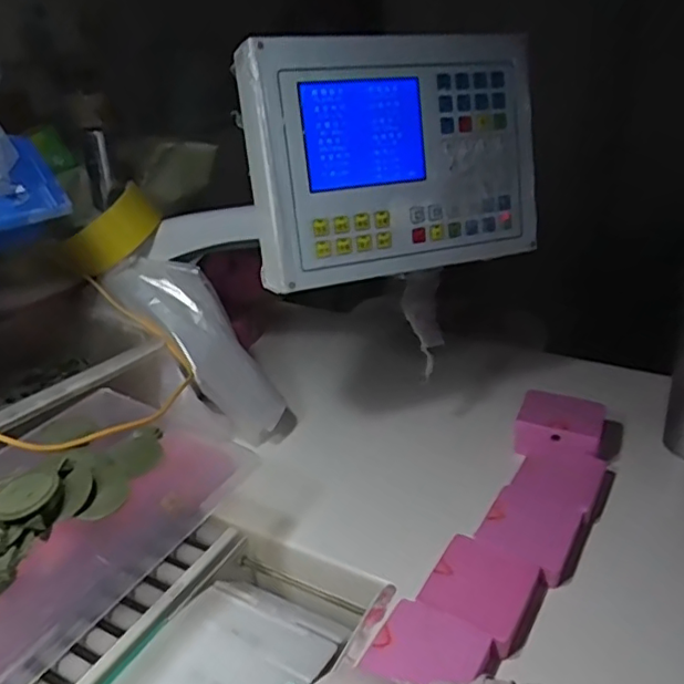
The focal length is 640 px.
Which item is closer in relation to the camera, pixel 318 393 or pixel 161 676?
pixel 161 676

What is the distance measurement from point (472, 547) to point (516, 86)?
0.39 meters

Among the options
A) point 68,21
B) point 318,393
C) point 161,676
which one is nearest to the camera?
point 161,676

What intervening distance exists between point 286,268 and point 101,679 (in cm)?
31.2

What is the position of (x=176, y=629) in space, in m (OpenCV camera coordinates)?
(-0.118, 0.204, 0.453)

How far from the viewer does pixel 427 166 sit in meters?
0.53

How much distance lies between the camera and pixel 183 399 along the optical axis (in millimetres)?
650

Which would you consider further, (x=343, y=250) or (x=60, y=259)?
(x=60, y=259)

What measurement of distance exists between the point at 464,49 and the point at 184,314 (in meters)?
0.35

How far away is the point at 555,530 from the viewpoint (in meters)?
0.53

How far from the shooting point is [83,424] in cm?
49.8

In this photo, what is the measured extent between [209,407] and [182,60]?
77.8 centimetres

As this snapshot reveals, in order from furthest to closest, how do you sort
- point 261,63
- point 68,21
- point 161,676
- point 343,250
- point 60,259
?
point 68,21 → point 60,259 → point 343,250 → point 261,63 → point 161,676

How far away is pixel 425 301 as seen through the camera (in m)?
0.57

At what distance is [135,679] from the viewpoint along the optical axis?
41.2cm

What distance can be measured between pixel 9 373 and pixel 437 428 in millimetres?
440

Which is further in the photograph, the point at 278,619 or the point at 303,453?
the point at 303,453

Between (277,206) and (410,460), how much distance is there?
12.19 inches

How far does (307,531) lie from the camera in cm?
55.5

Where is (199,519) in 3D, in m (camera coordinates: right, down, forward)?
(-0.126, 0.157, 0.563)

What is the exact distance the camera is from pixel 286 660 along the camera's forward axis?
1.404 ft

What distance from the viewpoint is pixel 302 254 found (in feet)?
1.64

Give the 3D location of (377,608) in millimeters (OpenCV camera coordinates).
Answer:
(27, 197, 471)
